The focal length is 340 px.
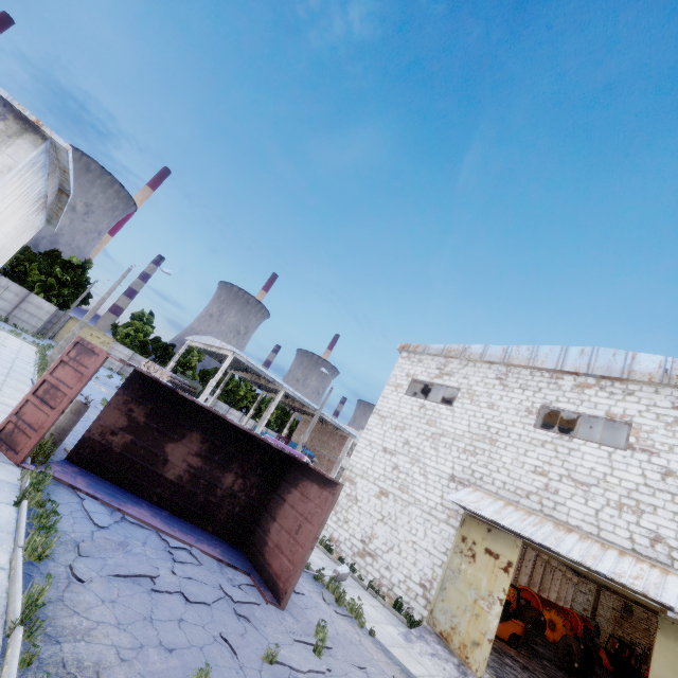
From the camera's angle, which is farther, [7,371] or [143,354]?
[143,354]

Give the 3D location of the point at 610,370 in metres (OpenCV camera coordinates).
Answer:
(10.22, 1.18, 12.75)

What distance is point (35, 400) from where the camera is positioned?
327 inches

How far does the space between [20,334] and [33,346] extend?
5.18 ft

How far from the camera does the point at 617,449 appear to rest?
11.5 meters

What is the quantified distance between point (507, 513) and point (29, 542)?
41.8 feet

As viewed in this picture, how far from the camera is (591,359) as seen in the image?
526 inches

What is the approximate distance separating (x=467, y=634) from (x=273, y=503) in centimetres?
722

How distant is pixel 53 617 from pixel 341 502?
13.7 metres

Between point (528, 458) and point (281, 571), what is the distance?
989cm

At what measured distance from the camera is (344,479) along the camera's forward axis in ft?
57.5

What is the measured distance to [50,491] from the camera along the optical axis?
7.57 m

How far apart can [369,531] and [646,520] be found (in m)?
9.85

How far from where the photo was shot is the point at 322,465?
4494 cm

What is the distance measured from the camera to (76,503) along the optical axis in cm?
766

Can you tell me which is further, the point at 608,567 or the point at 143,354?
the point at 143,354

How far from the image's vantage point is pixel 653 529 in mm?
9984

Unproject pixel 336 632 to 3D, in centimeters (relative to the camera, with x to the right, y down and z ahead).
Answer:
(-7, 737, 850)

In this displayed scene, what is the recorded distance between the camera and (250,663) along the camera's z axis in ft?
18.8

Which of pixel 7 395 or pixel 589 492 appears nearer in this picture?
pixel 589 492

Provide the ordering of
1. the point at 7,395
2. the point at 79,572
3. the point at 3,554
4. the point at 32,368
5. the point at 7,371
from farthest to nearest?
the point at 32,368 → the point at 7,371 → the point at 7,395 → the point at 79,572 → the point at 3,554

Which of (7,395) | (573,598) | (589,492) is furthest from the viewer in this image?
(573,598)

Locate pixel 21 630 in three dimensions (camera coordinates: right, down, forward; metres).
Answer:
(-3.66, 3.37, 3.91)
